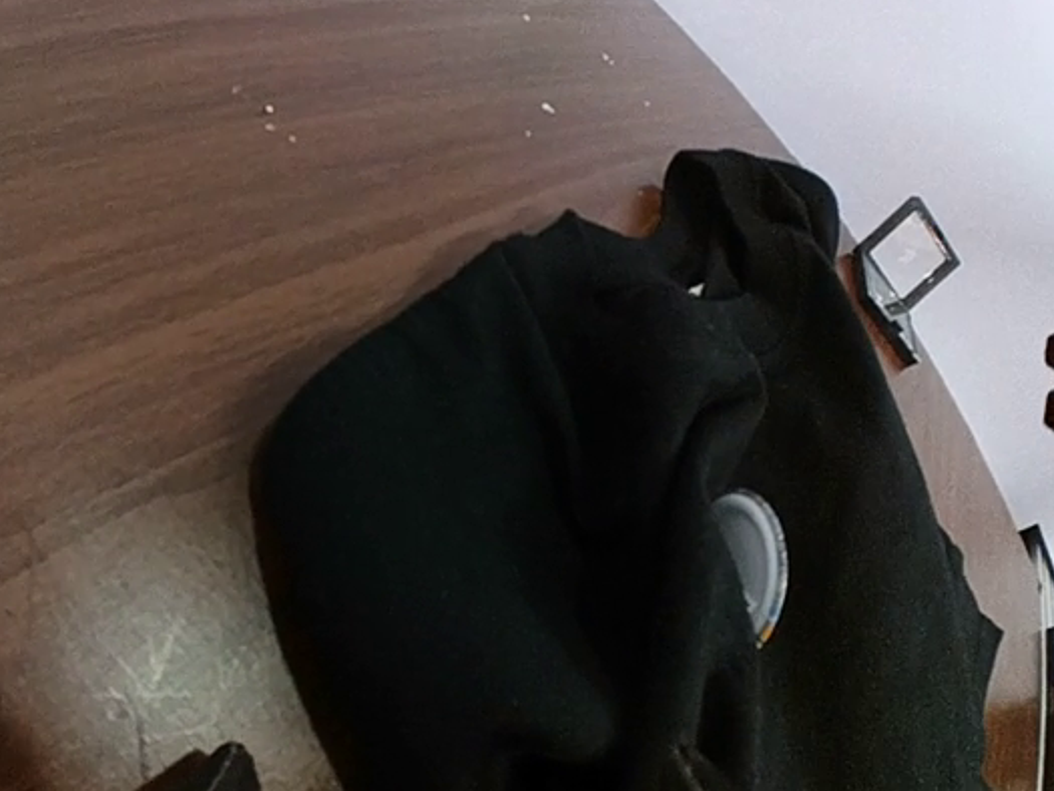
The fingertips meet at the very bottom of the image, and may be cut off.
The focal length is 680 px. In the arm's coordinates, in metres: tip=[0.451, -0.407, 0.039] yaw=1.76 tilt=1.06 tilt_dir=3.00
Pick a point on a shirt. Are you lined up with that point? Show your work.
Shirt: pixel (494, 535)
Going straight down, the gripper lands at: (393, 785)
Offset right in the picture ≈ 0.020 m
Offset up in the picture ≈ 0.053 m
Picture right, in the arm's axes = (cos(yaw), sin(yaw)) = (cos(1.76), sin(1.76)) = (-0.188, 0.982)
Picture up, in the arm's axes = (-sin(yaw), cos(yaw)) = (-0.982, -0.188)
Move = offset right × picture right + offset up × picture up = 0.020 × (-0.188, 0.982) + 0.053 × (-0.982, -0.188) = (-0.056, 0.010) m
Goal = tip + move = (0.451, -0.407) + (-0.056, 0.010) = (0.395, -0.397) m
Length of the move = √((-0.056)² + 0.010²) = 0.057 m
Lined up (within 0.02 m)? 0.057 ≥ 0.02, so no
